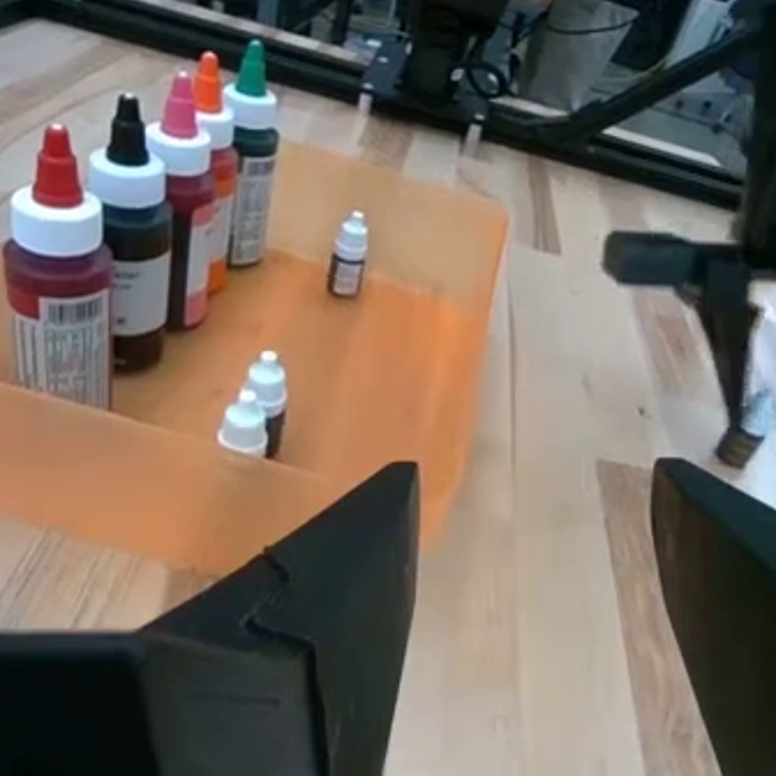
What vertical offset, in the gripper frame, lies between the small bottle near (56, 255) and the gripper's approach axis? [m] up by 0.005
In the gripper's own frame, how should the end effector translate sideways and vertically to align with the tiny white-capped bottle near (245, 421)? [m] left by 0.094, down by 0.057
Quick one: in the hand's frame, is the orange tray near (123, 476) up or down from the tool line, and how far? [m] down by 0.061
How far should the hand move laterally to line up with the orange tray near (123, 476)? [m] left by 0.124
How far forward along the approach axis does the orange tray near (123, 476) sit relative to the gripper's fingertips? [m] 0.119
